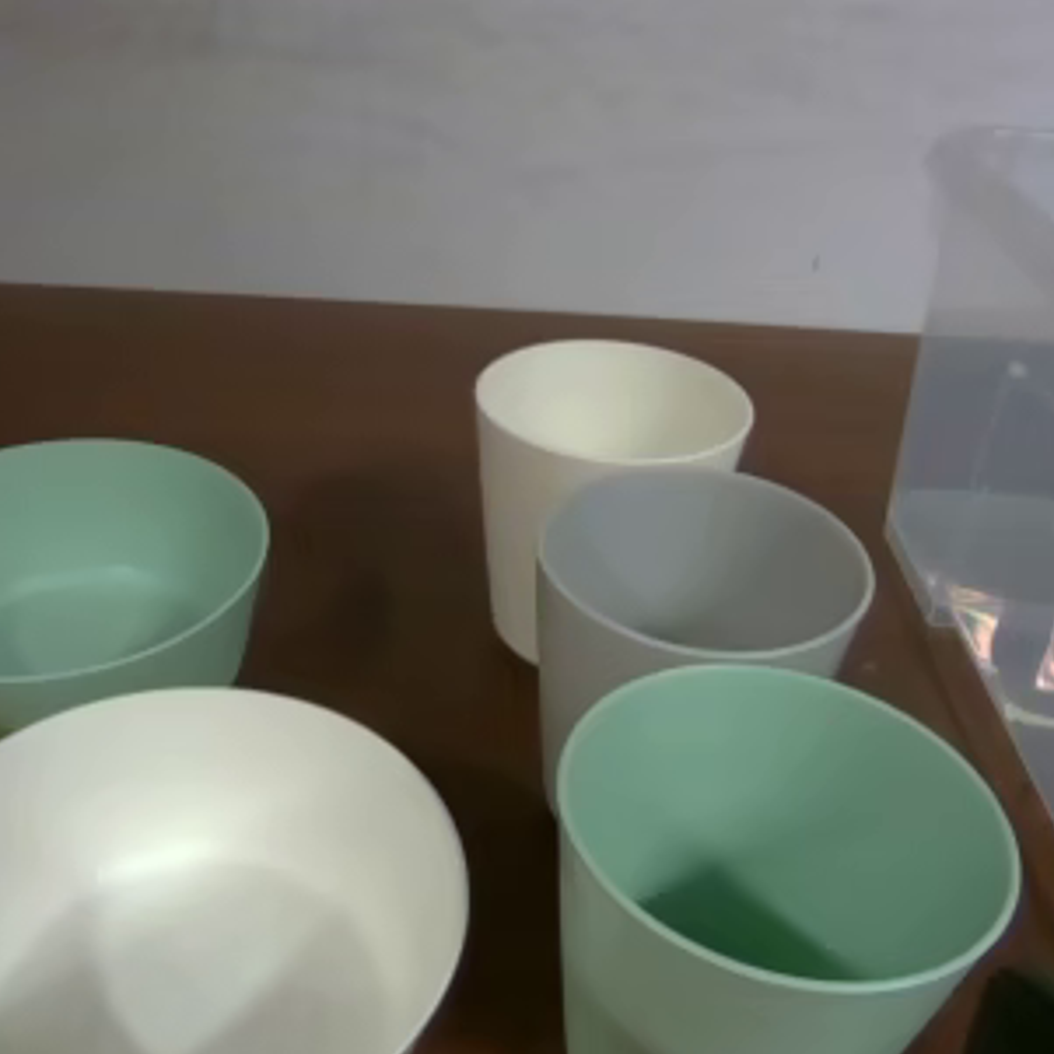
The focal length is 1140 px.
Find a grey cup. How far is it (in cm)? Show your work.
Pixel: (702, 569)
Endpoints: (539, 654), (840, 522)
Apparent size = √((840 - 539)² + (654 - 522)²) = 329 px
Physical size ≈ 8.0 cm
Depth = focal length · physical size / apparent size = 1140 · 8.0 / 329 = 27.7 cm
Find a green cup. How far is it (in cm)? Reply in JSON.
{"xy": [789, 866], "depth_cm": 24.7}
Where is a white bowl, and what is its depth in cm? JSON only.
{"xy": [159, 926], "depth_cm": 26.8}
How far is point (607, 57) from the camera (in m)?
0.517
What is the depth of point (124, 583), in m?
0.376
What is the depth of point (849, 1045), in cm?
17.8
